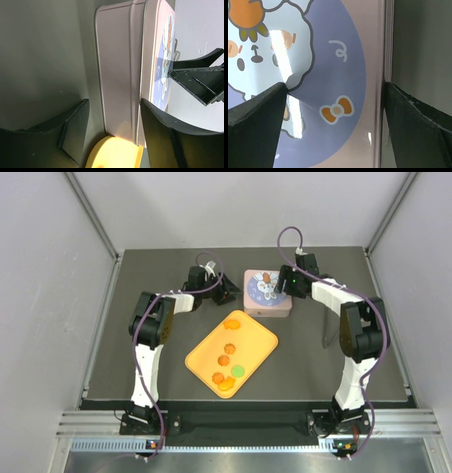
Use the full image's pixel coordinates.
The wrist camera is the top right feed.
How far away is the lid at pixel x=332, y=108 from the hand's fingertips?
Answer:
Around 1.6 centimetres to the lid at pixel x=332, y=108.
